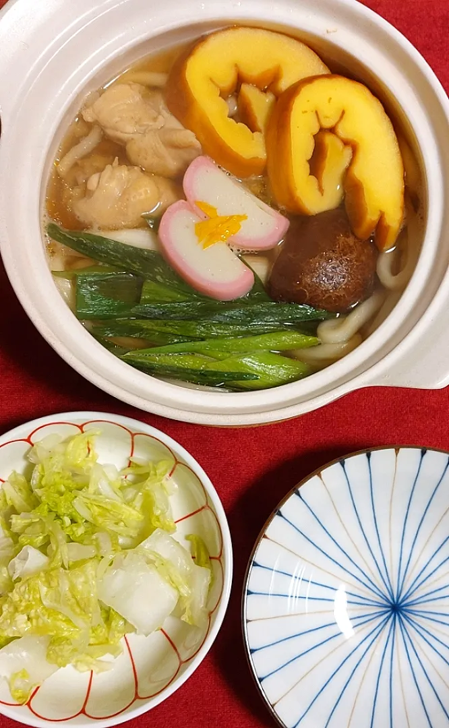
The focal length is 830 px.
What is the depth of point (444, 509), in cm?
37.1
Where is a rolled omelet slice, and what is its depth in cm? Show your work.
Position in the image: (327, 162)
Opposite edges: (290, 88), (394, 243)
Span in pixels = √((394 − 290)² + (243 − 88)²) = 187 px
Physical span ≈ 7.7 cm
Depth = focal length × physical span / span in pixels = 830 × 7.7 / 187 = 34.2 cm
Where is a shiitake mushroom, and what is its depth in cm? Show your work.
Position in the image: (323, 264)
Opposite edges: (271, 273), (377, 255)
Span in pixels = √((377 − 271)² + (273 − 255)²) = 108 px
Physical span ≈ 4.5 cm
Depth = focal length × physical span / span in pixels = 830 × 4.5 / 108 = 34.6 cm
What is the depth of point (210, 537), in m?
0.362
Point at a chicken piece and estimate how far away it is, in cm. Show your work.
Position in the image: (144, 128)
Opposite edges: (102, 94), (189, 163)
Span in pixels = √((189 − 102)² + (163 − 94)²) = 111 px
Physical span ≈ 4.7 cm
Depth = focal length × physical span / span in pixels = 830 × 4.7 / 111 = 35.1 cm
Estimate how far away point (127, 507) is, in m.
0.356
